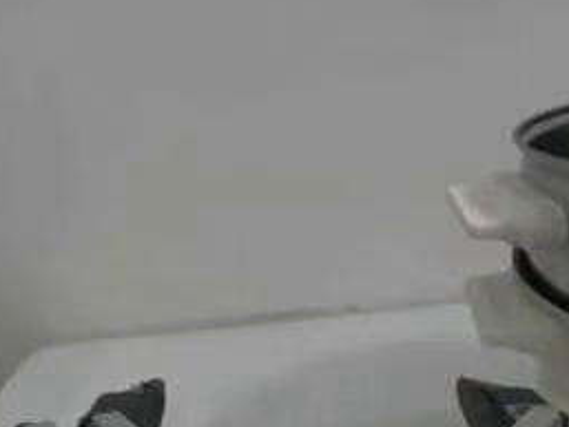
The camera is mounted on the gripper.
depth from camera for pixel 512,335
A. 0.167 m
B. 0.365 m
B. 0.365 m

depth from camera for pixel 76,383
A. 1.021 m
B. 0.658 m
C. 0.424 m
B. 0.658 m

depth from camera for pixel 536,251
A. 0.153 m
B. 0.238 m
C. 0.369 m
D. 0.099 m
C. 0.369 m

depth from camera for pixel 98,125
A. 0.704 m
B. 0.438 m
A. 0.704 m

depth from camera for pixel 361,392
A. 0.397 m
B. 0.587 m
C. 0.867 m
B. 0.587 m

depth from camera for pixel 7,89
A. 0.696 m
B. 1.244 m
A. 0.696 m

